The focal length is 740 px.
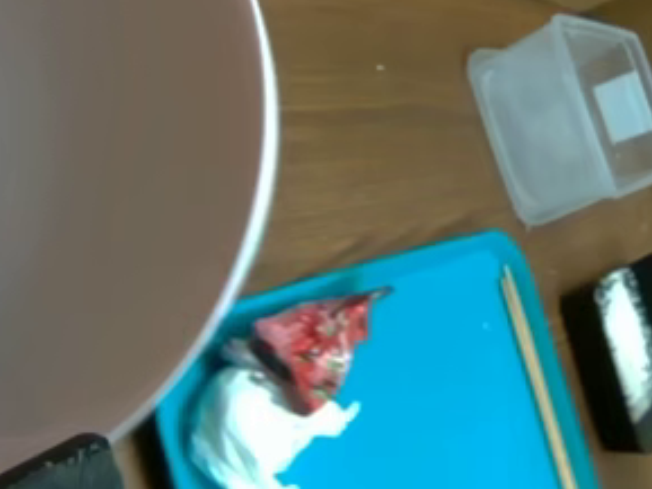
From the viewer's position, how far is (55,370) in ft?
0.710

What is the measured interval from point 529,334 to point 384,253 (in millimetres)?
194

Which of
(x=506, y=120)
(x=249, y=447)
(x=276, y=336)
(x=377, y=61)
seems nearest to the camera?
(x=249, y=447)

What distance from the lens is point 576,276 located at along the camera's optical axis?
0.779m

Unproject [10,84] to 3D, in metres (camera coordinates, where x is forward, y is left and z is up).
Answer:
(0.229, 0.088, 0.046)

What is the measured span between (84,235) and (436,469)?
14.07 inches

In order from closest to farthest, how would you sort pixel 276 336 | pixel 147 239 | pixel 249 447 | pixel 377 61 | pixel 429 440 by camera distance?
pixel 147 239, pixel 249 447, pixel 276 336, pixel 429 440, pixel 377 61

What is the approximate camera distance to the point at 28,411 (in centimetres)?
21.6

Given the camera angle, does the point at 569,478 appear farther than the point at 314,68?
Yes

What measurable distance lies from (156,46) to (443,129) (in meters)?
0.469

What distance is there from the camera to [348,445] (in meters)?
0.452

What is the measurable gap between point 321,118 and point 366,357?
168 millimetres

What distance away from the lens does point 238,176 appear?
0.190 m

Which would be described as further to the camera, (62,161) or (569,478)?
(569,478)

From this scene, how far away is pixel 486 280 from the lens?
626 millimetres

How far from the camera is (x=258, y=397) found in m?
0.367

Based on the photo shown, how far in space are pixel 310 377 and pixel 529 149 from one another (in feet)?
1.269

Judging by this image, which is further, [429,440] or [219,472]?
[429,440]

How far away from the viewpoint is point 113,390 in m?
0.204

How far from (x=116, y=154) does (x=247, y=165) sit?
0.047 metres

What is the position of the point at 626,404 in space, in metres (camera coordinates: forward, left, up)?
(0.695, -0.297, -0.161)

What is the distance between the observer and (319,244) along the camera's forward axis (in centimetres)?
48.4

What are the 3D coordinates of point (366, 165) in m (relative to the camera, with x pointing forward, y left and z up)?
(0.545, -0.031, 0.058)
